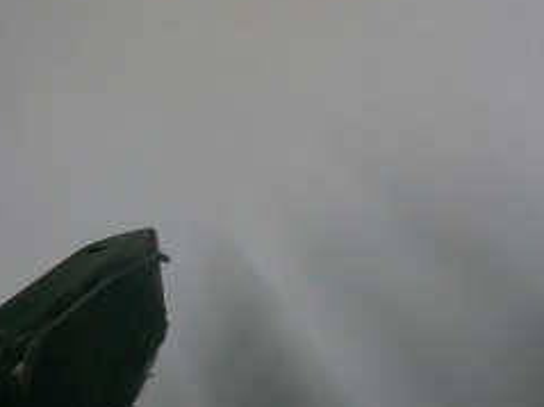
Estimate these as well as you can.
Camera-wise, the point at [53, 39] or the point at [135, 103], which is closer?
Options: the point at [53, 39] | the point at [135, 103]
the point at [135, 103]
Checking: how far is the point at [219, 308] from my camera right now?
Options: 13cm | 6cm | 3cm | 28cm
13cm
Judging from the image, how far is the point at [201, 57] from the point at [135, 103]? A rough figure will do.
3cm.
